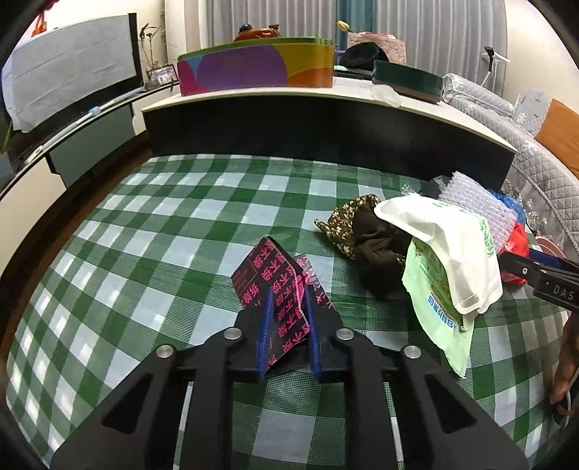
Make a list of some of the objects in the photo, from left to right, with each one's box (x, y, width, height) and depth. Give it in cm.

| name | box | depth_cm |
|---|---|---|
| colorful box | [178, 37, 156, 58] | 22.3 |
| dark brown cloth | [314, 194, 67, 66] | 19.5 |
| black hat | [339, 42, 50, 29] | 47.1 |
| dark brown cloth | [348, 205, 64, 94] | 13.4 |
| white plastic bag | [375, 194, 127, 121] | 11.0 |
| light green plastic bag | [402, 238, 75, 139] | 11.9 |

